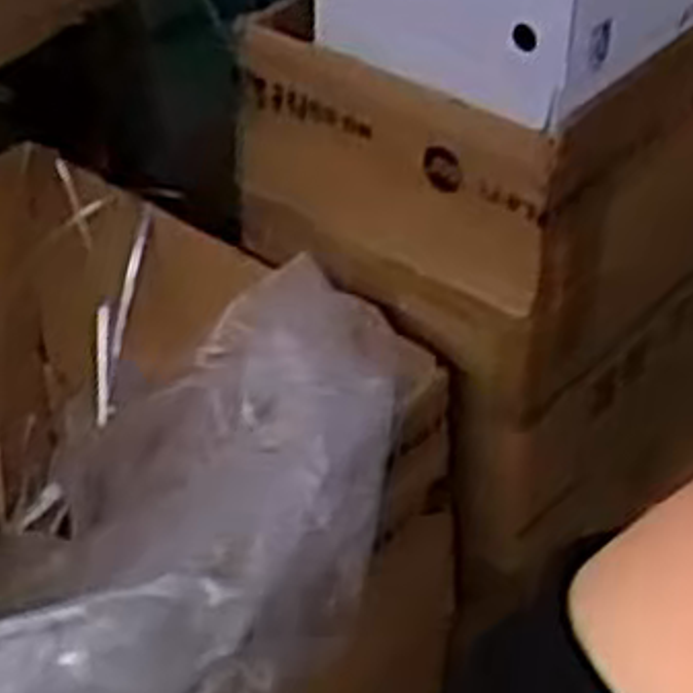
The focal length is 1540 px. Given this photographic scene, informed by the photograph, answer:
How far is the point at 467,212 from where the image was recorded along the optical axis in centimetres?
105.7

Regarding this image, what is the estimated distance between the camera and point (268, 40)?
1.091 meters

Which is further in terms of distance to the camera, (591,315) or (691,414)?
(691,414)

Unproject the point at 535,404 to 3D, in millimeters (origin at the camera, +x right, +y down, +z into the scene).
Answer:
(138, 42, 1133)

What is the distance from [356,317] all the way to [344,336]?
31 mm

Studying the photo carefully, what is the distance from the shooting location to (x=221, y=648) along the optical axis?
0.890 metres

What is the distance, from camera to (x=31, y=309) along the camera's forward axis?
1348 millimetres

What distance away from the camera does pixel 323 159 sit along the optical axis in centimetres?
111.0

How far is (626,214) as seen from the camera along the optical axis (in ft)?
3.607

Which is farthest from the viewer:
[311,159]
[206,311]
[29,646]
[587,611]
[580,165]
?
[206,311]

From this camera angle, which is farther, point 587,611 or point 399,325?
point 399,325

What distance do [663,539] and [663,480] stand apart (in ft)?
3.564

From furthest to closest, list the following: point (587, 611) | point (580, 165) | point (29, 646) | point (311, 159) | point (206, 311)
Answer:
point (206, 311), point (311, 159), point (580, 165), point (29, 646), point (587, 611)

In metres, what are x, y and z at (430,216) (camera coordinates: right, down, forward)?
(0.058, -0.090, 1.081)

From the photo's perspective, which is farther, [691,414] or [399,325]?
[691,414]

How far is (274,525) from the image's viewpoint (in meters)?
0.963

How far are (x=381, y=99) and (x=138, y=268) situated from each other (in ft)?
0.963

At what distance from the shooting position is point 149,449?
1.187m

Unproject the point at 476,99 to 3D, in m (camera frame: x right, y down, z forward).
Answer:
(0.086, -0.164, 1.031)

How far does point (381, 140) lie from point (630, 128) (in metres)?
0.169

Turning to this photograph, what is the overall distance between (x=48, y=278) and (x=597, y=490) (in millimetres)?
493

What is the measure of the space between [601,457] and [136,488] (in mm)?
372

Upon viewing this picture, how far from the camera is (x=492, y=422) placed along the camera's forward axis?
1.136m
